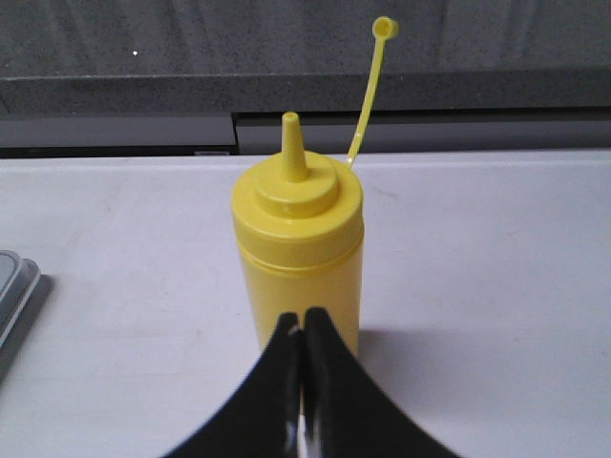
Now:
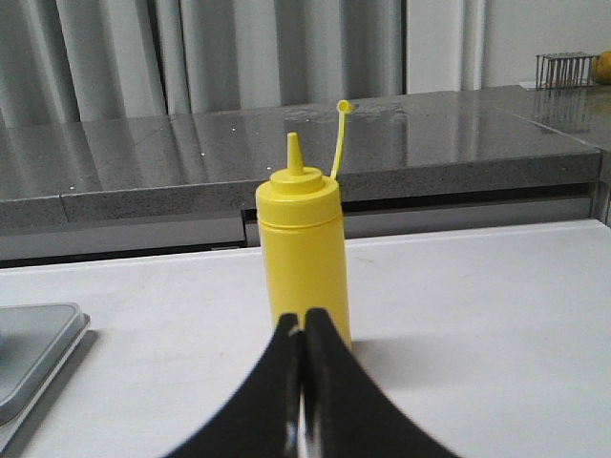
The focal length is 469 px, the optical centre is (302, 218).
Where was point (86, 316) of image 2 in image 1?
[32, 266]
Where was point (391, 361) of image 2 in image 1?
[407, 369]
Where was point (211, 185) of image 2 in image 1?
[188, 78]
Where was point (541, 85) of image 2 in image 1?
out of view
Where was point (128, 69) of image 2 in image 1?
out of view
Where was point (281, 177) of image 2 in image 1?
[271, 184]
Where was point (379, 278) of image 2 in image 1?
[400, 224]
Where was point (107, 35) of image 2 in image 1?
out of view
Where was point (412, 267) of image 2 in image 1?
[443, 210]
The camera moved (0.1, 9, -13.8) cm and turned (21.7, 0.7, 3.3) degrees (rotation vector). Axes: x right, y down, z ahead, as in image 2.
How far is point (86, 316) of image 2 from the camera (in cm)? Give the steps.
Same point in image 1: (32, 266)
Lens distortion: small
With the camera's turn undone = (32, 266) rotated by (-21.7, -0.7, -3.3) degrees = (-2, 483)
Parallax in y = 483 - 316 = 167 px
Pixels from centre = 483 - 218 = 265 px
Depth = (focal length * move down - pixels from centre * move ahead) / parallax = (469 * 9 - 265 * (-13.8)) / 167 = (4221 - (-3657)) / 167 = 7878 / 167 = 47.2 cm
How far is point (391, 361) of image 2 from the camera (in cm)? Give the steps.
Same point in image 1: (407, 369)
Lens distortion: small
With the camera's turn undone = (407, 369) rotated by (-21.7, -0.7, -3.3) degrees = (441, 596)
Parallax in y = 596 - 361 = 235 px
Pixels from centre = 596 - 218 = 378 px
Depth = (focal length * move down - pixels from centre * move ahead) / parallax = (469 * 9 - 378 * (-13.8)) / 235 = (4221 - (-5216.4)) / 235 = 9437.4 / 235 = 40.2 cm
